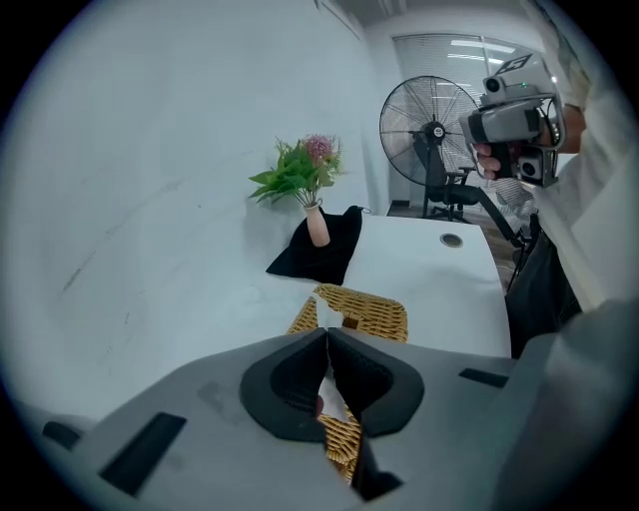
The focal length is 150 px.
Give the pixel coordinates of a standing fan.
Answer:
[431, 131]
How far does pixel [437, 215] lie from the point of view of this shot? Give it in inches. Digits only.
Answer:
63.2
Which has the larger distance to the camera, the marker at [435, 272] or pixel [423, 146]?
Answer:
Not in view
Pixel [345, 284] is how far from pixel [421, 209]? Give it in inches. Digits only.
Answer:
92.1
